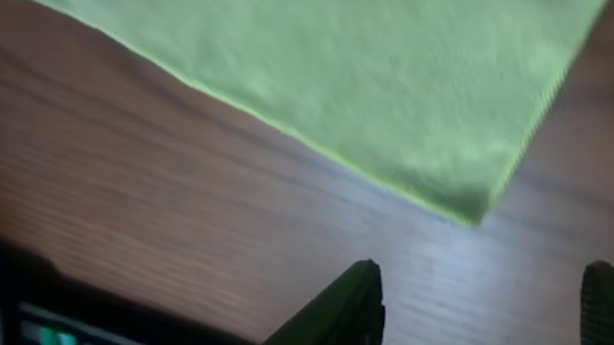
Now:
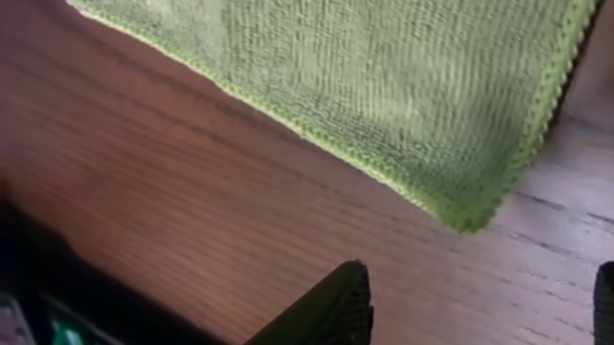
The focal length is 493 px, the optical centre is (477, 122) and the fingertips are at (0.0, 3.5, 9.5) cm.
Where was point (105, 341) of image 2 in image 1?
[104, 340]
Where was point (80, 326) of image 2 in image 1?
[74, 330]
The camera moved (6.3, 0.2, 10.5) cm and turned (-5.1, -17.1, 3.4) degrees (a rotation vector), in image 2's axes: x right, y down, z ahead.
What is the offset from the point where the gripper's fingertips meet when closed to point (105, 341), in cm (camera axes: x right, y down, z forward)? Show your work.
Match in image 1: (104, 340)
Lens distortion: small
Corrected for the turn = (104, 340) rotated by (5.1, 17.1, -3.4) degrees = (314, 276)
Shift in x = 314 - 105 = 209 px
Pixels from centre = 314 - 477 = -163 px
Depth = (focal length * move right - pixels from centre * move ahead) / shift = (493 * 6.3 - (-163) * 10.5) / 209 = (3105.9 - (-1711.5)) / 209 = 4817.4 / 209 = 23.0 cm
Right of the camera ≈ -17.6 cm
Down from the camera ≈ 10.4 cm
Offset = (right, down, depth) - fingertips = (-17.6, 10.4, 23.0) - (0.0, 3.5, 9.5) = (-17.6, 6.9, 13.5) cm
Between the fingers? no
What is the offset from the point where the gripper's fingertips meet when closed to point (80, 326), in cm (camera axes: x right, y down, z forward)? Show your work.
Match in image 1: (74, 330)
Lens distortion: small
Corrected for the turn = (74, 330) rotated by (5.1, 17.1, -3.4) degrees = (293, 267)
Shift in x = 293 - 80 = 213 px
Pixels from centre = 293 - 477 = -184 px
Depth = (focal length * move right - pixels from centre * move ahead) / shift = (493 * 6.3 - (-184) * 10.5) / 213 = (3105.9 - (-1932)) / 213 = 5037.9 / 213 = 23.7 cm
Right of the camera ≈ -19.4 cm
Down from the camera ≈ 9.9 cm
Offset = (right, down, depth) - fingertips = (-19.4, 9.9, 23.7) - (0.0, 3.5, 9.5) = (-19.4, 6.4, 14.2) cm
Between the fingers? no
